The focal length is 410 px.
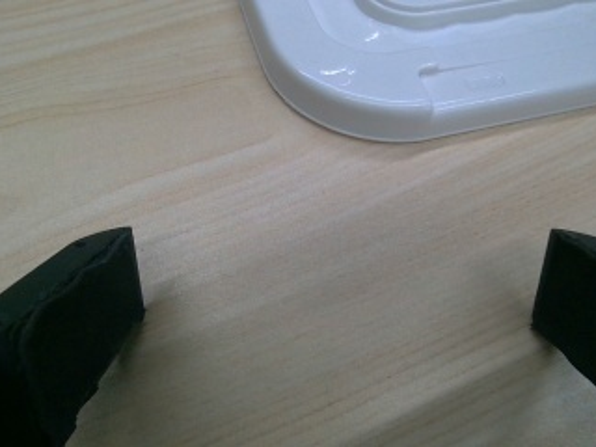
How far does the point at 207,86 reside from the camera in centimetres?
13.1

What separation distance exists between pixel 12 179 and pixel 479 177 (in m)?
0.13

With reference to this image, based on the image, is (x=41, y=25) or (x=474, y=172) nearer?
(x=474, y=172)

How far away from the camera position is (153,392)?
9.0 cm

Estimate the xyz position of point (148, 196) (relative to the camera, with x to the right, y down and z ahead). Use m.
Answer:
(-0.042, -0.008, 0.113)

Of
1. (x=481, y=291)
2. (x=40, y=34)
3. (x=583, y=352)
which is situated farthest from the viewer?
(x=40, y=34)

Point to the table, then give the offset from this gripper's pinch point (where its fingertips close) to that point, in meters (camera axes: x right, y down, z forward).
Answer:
(95, 140), offset (-0.071, -0.032, 0.008)

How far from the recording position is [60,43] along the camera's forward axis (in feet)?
0.46

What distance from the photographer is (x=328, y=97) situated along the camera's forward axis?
4.49 inches

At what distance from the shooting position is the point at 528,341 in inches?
3.71

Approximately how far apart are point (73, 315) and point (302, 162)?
72mm

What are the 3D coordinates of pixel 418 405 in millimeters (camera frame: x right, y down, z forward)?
(26, 40, 88)

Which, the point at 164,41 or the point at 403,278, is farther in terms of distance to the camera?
the point at 164,41

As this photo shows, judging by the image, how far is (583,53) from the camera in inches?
4.86

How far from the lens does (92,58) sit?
0.449 ft

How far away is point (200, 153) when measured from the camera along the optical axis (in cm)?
11.9

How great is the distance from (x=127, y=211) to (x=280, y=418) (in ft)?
0.22

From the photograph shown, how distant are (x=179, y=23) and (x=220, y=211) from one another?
3.13 inches
